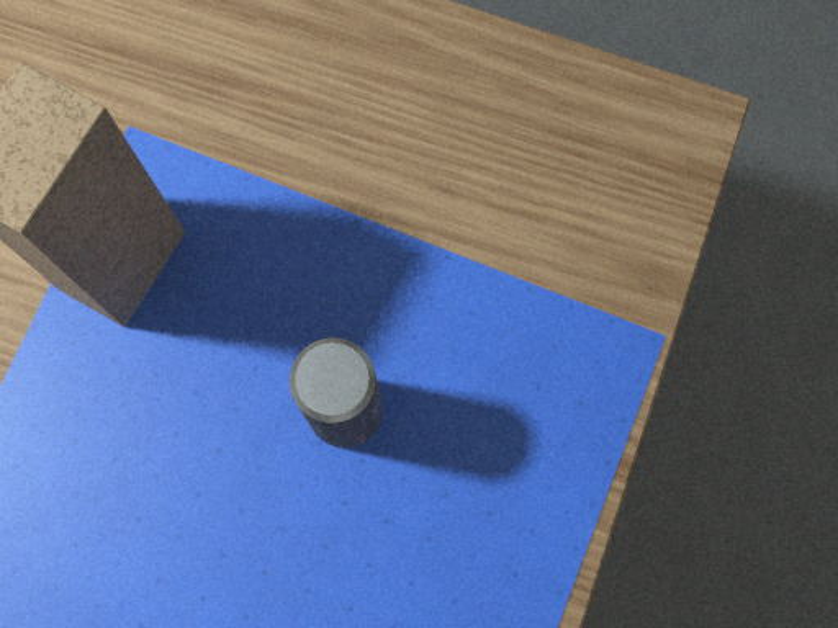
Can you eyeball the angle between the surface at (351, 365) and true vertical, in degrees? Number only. 90
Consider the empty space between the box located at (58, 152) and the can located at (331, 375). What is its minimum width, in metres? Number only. 0.14
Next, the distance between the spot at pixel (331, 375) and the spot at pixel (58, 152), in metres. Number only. 0.21
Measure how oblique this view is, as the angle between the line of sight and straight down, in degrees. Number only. 13
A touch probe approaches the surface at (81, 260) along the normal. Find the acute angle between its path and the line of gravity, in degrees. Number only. 90
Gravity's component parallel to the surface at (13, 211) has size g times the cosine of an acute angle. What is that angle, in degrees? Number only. 90
